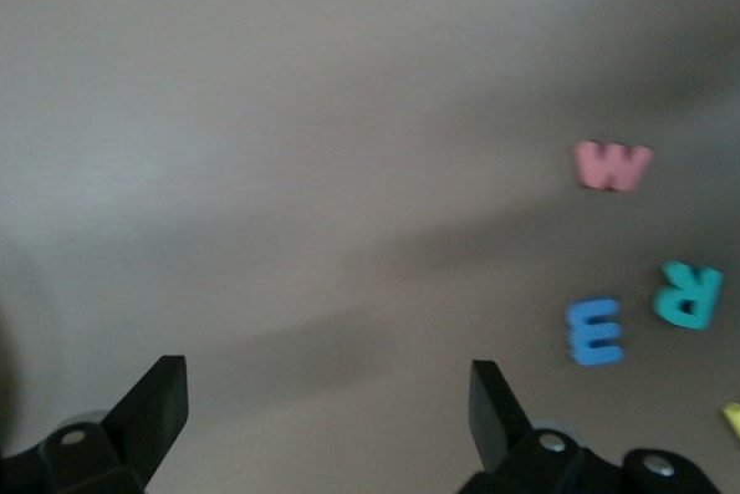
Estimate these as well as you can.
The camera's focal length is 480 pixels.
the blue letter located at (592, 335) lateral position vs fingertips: right: 14 cm
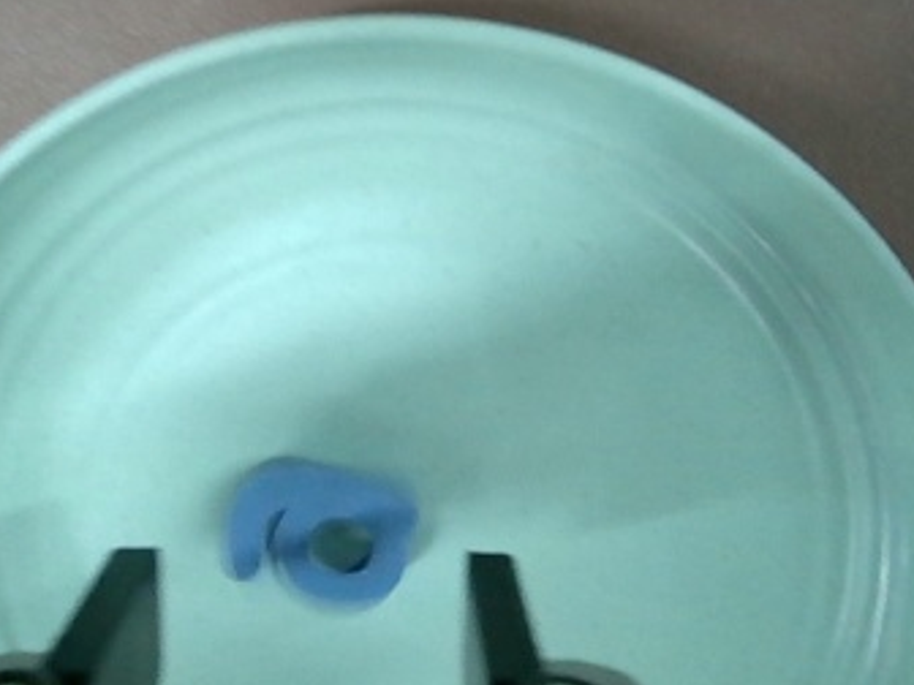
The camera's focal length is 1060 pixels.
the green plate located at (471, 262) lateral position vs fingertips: right: 3 cm
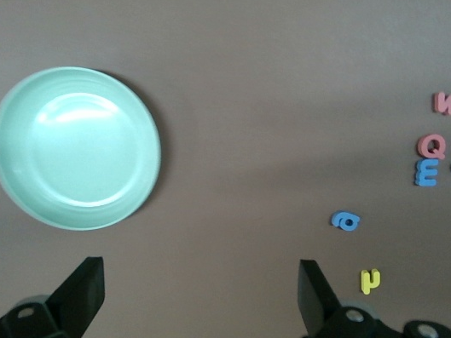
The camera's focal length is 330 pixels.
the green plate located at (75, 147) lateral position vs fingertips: left: 18 cm
